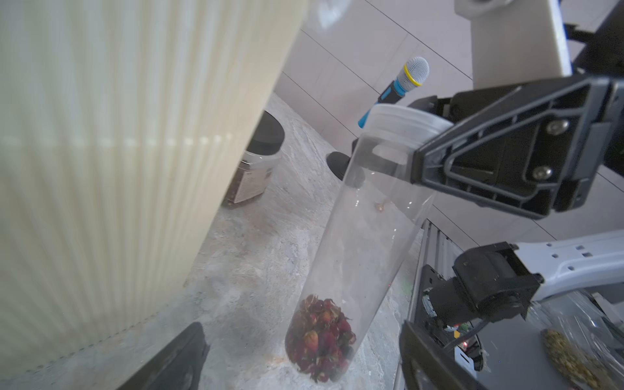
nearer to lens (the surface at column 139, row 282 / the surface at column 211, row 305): surface at column 139, row 282
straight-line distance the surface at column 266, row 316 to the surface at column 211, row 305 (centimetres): 6.0
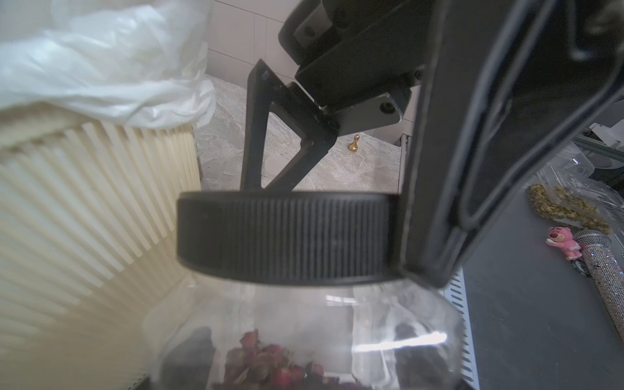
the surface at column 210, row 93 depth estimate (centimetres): 13.0
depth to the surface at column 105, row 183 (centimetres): 10.3
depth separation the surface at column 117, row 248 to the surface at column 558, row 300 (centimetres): 26.8
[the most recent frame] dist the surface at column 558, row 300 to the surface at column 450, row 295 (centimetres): 22.3
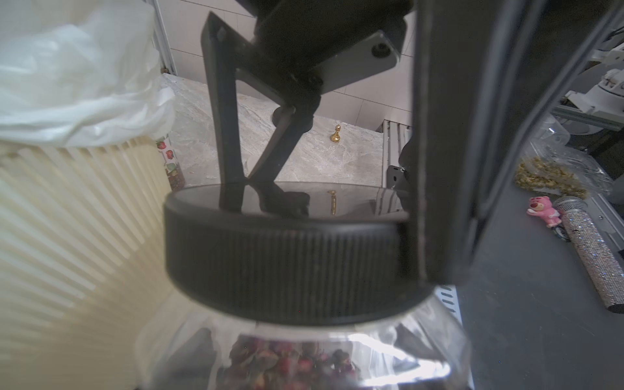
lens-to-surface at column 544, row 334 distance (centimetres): 33.9
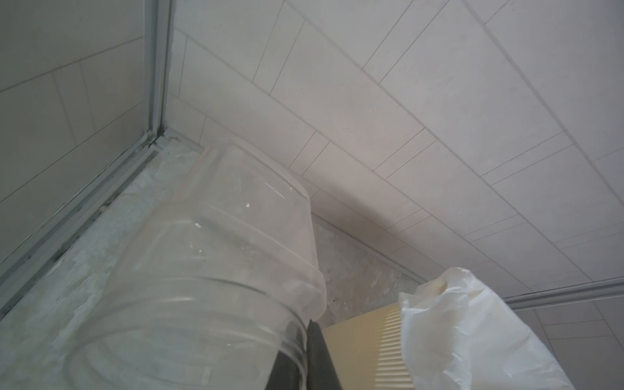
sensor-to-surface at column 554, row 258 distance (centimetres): 57.9
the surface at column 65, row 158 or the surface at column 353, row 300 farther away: surface at column 353, row 300
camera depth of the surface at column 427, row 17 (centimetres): 31.8
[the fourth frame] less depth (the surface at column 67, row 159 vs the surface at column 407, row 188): surface at column 67, row 159
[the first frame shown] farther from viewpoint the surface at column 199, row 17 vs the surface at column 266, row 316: surface at column 266, row 316
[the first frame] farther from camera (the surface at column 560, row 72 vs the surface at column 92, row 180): surface at column 560, row 72
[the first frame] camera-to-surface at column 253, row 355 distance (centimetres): 21.8
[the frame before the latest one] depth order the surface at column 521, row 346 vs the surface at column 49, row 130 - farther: surface at column 521, row 346
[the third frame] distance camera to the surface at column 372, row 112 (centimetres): 67.3
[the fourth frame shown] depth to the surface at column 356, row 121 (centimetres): 44.8
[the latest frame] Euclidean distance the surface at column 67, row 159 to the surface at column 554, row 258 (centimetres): 105.1
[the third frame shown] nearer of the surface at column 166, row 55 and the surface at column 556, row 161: surface at column 556, row 161
